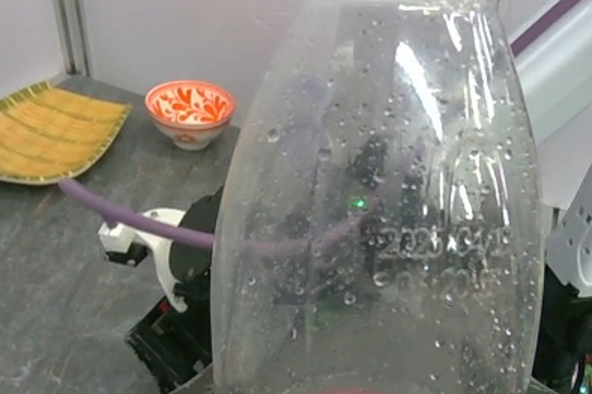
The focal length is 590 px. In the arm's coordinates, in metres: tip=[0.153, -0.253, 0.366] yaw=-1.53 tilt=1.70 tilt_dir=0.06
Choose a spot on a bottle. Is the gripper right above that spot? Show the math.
Bottle: at (379, 253)
Spot straight below the gripper: below the image
Gap right in the image ~ -0.008 m
Gap up in the image ~ -0.041 m, ignoring height (the point only appears above the landing spot because of the viewpoint)
Image right, in the arm's axes = (cos(yaw), sin(yaw)) = (cos(-1.53), sin(-1.53)) = (0.041, -0.999)
Image up, in the arm's axes = (-sin(yaw), cos(yaw)) = (0.999, 0.041)
Move = gap right * image right + gap up * image up = -0.008 * (0.041, -0.999) + (-0.041) * (0.999, 0.041) = (-0.041, 0.006) m
Target = tip + move = (0.153, -0.253) + (-0.041, 0.006) = (0.112, -0.247) m
Distance to move = sqrt((-0.041)**2 + 0.006**2) = 0.041 m
Lined up (within 0.02 m)? 0.041 >= 0.02, so no
